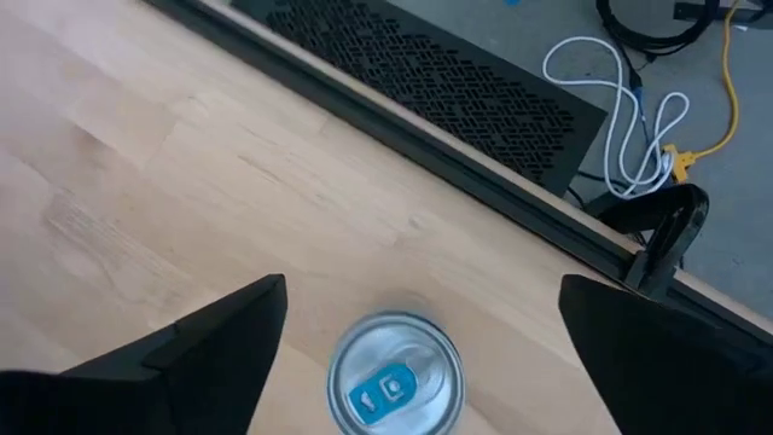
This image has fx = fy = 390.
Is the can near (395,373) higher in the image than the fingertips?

No.

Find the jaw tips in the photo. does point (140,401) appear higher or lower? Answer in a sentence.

Point (140,401) is lower in the photo.

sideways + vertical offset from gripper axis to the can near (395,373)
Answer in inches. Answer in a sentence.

It's 0.3 inches left and 1.8 inches down.

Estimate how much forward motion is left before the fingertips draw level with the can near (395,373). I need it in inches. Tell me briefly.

Approx. 0.7 inches.

